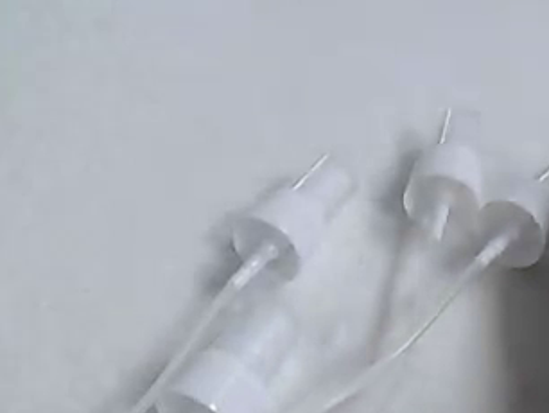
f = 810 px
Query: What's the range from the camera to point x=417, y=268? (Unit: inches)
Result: 9.8 inches.
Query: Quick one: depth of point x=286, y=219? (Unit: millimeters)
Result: Point x=286, y=219 sits about 235 millimeters away.
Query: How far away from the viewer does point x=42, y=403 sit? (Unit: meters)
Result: 0.207 meters.
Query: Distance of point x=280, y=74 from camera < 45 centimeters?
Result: yes
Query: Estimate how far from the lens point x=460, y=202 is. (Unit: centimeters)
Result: I'd estimate 25.5 centimeters.
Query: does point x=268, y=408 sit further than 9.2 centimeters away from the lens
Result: yes
